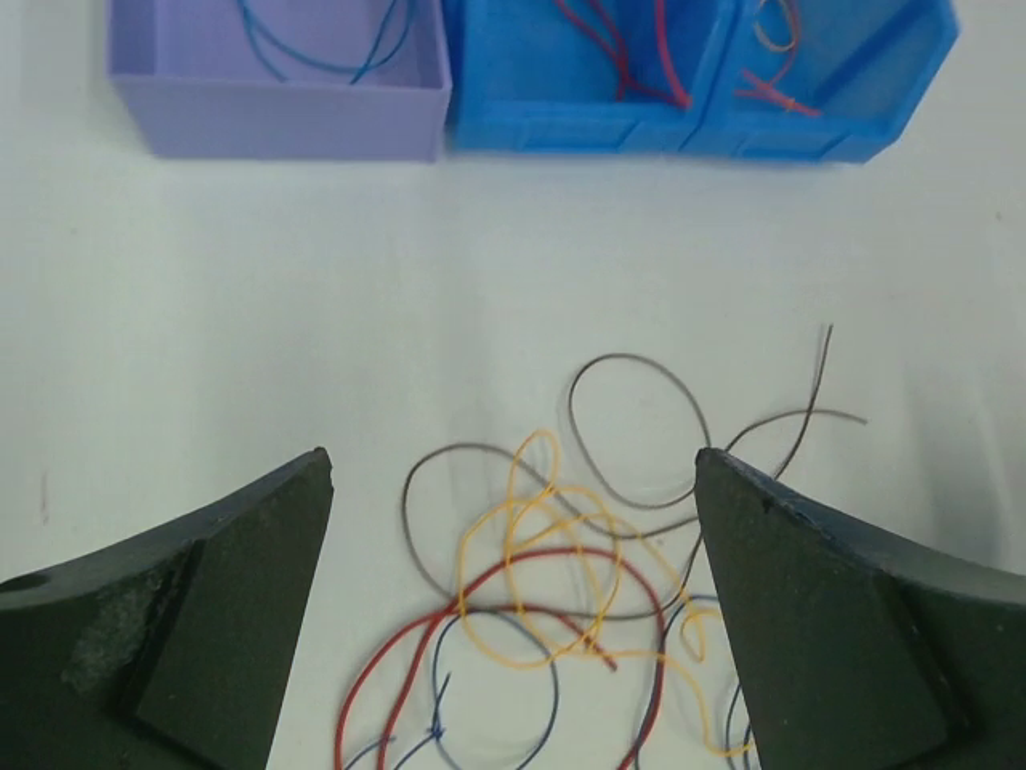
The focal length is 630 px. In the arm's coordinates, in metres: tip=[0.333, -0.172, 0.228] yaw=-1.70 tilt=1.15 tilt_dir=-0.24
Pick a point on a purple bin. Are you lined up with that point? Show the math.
Purple bin: at (177, 97)
Going straight down, the gripper lands at: (427, 515)
Offset right in the picture ≈ -0.139 m
Offset up in the picture ≈ 0.204 m
Picture right, in the arm's axes = (cos(yaw), sin(yaw)) = (cos(-1.70), sin(-1.70)) = (-0.129, -0.992)
Picture up, in the arm's axes = (-sin(yaw), cos(yaw)) = (0.992, -0.129)
Move = offset right × picture right + offset up × picture up = -0.139 × (-0.129, -0.992) + 0.204 × (0.992, -0.129) = (0.220, 0.112) m
New position = tip + move = (0.333, -0.172) + (0.220, 0.112) = (0.553, -0.060) m
Distance to move = √(0.220² + 0.112²) = 0.247 m
Lined up (within 0.02 m)? 0.247 ≥ 0.02, so no
